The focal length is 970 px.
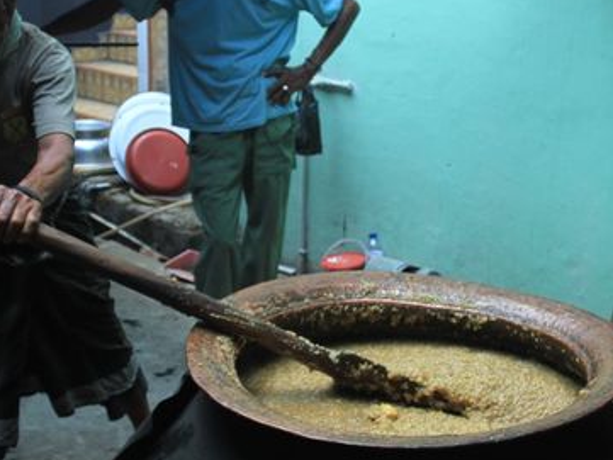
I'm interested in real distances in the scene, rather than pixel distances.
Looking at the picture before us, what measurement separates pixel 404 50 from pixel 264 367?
3.06m

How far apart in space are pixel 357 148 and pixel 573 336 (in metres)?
3.30

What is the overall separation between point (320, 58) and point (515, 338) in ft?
8.12

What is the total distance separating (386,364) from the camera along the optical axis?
233 cm

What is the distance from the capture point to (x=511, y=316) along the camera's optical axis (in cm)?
234

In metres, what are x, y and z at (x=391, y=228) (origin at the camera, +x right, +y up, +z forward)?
(0.46, 0.01, 5.32)

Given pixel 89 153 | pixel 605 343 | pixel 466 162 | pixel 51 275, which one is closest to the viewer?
pixel 605 343

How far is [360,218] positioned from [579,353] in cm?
338

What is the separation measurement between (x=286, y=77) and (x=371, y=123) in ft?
3.23

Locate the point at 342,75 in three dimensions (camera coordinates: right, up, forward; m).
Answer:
(0.20, 0.86, 5.41)

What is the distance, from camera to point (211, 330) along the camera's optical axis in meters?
2.14

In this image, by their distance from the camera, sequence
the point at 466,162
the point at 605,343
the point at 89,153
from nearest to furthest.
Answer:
the point at 605,343 → the point at 466,162 → the point at 89,153

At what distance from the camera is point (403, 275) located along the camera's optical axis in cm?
254

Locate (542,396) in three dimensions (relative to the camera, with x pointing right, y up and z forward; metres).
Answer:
(0.51, -0.36, 2.15)

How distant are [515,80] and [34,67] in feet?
8.30

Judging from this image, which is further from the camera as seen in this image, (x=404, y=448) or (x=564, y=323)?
(x=564, y=323)

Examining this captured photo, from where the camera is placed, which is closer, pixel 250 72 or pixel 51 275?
pixel 51 275

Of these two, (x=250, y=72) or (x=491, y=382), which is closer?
(x=491, y=382)

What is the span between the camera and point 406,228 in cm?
525

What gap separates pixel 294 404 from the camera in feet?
7.02

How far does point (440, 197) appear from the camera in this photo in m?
5.05

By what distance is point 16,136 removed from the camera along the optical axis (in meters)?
2.91

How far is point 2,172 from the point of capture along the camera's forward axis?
294 cm
